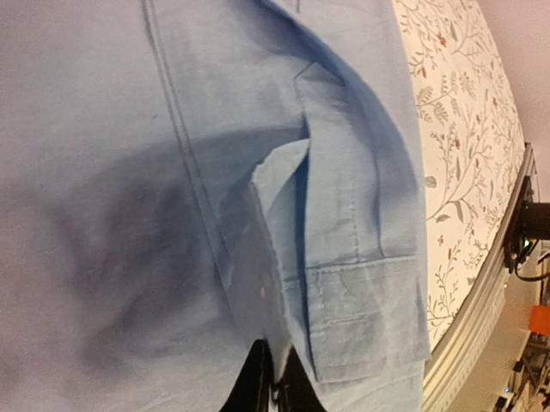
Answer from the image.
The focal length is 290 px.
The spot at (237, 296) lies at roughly 5.1 inches from the camera.
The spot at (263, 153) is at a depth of 5.6 inches.
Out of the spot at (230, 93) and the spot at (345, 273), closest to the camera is the spot at (230, 93).
